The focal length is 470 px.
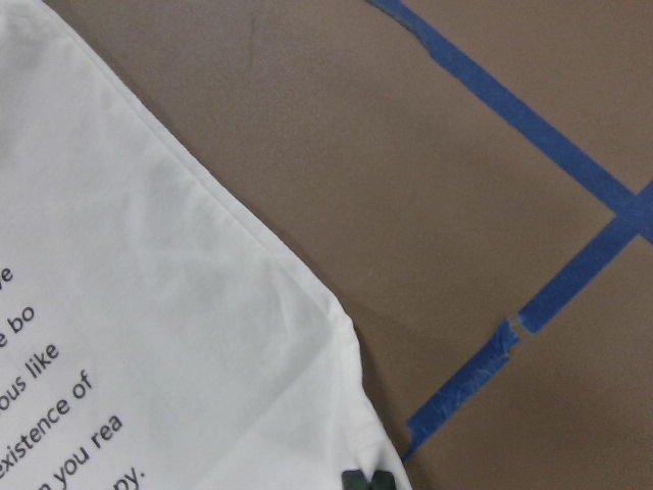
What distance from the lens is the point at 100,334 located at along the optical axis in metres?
0.20

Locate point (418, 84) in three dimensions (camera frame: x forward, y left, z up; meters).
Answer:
(0.194, -0.037, 0.065)

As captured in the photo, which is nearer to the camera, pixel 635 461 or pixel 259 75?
pixel 635 461

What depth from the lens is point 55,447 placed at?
199 millimetres

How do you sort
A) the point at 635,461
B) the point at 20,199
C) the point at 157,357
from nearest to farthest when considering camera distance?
the point at 635,461
the point at 157,357
the point at 20,199

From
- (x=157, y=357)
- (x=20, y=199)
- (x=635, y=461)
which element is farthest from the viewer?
(x=20, y=199)

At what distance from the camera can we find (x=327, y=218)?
0.642 feet

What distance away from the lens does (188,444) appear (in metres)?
0.19

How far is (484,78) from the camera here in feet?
0.62

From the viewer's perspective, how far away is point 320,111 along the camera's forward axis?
201 mm

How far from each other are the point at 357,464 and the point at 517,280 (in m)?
0.09

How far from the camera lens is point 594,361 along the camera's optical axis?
0.17 metres

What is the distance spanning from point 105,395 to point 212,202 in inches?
3.66

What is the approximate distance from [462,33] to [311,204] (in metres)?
0.09

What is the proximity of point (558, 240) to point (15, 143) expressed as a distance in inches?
9.74

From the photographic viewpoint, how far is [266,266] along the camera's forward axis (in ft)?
0.64

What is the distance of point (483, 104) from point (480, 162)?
24mm

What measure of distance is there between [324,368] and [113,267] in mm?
102

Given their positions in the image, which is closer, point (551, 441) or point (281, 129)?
point (551, 441)

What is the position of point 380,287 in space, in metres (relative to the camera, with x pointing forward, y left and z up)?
(0.188, -0.021, -0.018)

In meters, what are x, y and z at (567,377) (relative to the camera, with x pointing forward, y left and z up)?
(0.172, -0.088, -0.049)

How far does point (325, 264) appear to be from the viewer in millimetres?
194
